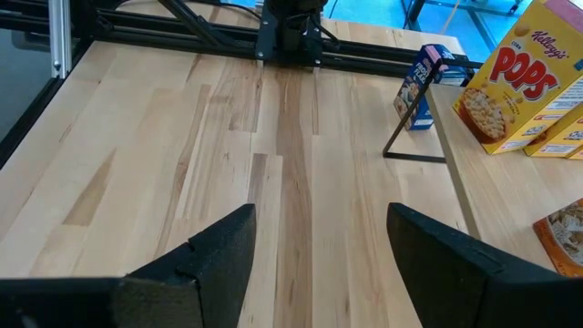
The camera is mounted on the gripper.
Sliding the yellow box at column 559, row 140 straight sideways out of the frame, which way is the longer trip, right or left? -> Left.
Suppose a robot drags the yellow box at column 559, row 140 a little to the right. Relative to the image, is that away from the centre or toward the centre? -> Away from the centre.
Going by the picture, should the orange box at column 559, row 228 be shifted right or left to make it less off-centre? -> Left.
